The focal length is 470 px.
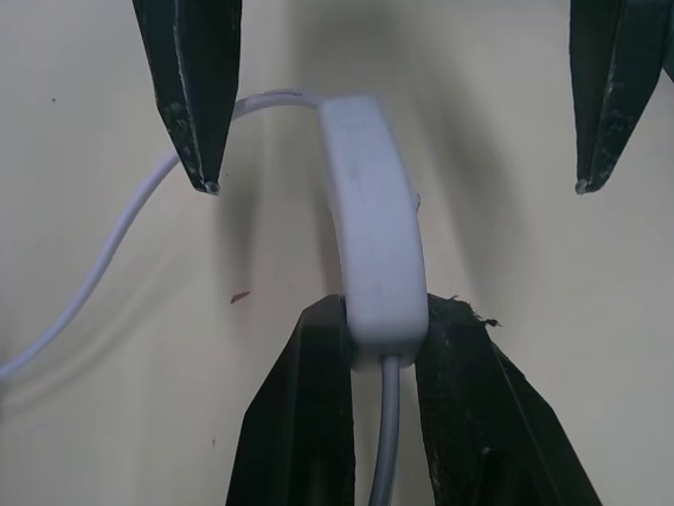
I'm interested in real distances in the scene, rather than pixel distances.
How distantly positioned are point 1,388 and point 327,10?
211mm

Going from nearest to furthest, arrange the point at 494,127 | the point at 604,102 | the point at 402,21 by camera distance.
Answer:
1. the point at 604,102
2. the point at 494,127
3. the point at 402,21

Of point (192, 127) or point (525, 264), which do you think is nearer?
point (192, 127)

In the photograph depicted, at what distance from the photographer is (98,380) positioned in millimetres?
145

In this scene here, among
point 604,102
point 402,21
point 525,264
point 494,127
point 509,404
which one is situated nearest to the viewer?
point 509,404

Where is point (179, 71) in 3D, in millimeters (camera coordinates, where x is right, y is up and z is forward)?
(-29, 34, 87)

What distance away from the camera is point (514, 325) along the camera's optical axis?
13.1 centimetres

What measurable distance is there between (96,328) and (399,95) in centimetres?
14.3

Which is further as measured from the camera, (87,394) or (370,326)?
(87,394)

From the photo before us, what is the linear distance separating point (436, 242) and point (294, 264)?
0.154 ft

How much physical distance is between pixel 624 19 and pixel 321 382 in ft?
0.26

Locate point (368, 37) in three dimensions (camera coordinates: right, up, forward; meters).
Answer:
(0.015, 0.099, 0.215)

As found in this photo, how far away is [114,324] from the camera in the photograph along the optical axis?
0.508 feet

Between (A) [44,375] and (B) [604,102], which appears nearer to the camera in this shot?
(B) [604,102]

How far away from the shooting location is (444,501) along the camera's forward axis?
0.07 meters

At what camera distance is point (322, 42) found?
8.61 inches

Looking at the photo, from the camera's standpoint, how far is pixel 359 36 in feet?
0.71

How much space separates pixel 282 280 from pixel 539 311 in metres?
0.08

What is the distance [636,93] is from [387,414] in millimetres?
72

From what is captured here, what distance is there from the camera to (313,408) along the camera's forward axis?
6.5 centimetres

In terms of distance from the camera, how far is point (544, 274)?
0.14 meters

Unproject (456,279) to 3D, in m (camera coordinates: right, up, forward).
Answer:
(0.036, -0.008, 0.142)

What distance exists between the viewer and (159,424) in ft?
0.44
